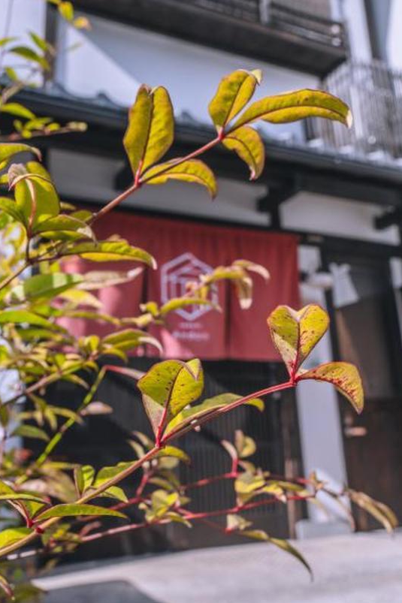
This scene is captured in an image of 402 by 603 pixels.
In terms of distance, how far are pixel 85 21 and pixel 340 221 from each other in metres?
4.36

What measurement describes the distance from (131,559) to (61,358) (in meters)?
3.39

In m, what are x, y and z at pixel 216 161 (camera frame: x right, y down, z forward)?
(0.09, -0.92, 3.67)

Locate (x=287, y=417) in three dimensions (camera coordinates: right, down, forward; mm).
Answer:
(625, 839, 4339)

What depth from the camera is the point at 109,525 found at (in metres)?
2.45

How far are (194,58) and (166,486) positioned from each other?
4.48 meters

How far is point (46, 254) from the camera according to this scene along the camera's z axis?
441mm

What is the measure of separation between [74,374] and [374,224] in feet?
15.7

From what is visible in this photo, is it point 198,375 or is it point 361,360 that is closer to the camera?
point 198,375

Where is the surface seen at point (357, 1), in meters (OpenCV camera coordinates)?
(1.56, -3.04, 5.71)

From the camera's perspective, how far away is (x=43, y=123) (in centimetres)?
71

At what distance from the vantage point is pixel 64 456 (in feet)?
11.0

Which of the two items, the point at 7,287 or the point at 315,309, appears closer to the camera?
the point at 315,309

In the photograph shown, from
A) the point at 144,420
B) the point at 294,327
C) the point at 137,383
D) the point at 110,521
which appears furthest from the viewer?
the point at 144,420

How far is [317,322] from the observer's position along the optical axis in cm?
34

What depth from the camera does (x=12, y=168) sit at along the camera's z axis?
1.29ft

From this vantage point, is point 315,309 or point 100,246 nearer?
point 315,309

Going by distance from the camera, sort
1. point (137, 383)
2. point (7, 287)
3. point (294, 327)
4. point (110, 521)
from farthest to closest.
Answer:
1. point (110, 521)
2. point (7, 287)
3. point (294, 327)
4. point (137, 383)

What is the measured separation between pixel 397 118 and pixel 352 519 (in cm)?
496

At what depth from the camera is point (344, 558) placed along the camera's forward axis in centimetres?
347

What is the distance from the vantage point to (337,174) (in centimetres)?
427

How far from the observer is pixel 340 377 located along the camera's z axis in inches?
13.4

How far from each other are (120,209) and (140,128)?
3447 mm
